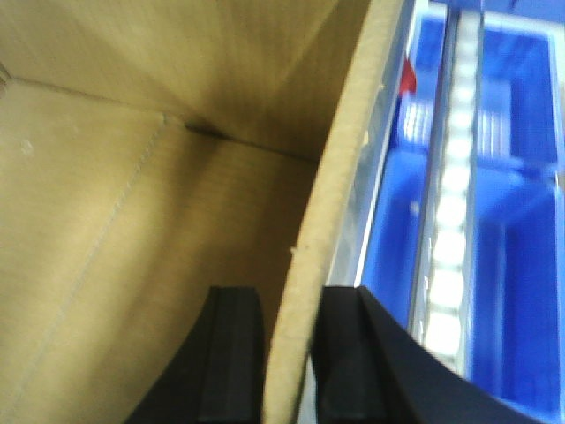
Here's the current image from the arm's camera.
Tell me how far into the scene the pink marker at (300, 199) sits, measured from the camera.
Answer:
Can't see any pink marker.
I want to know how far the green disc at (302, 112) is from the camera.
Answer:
Not visible.
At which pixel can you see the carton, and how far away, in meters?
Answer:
(132, 221), 0.31 m
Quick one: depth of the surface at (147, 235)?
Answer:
0.31 m.
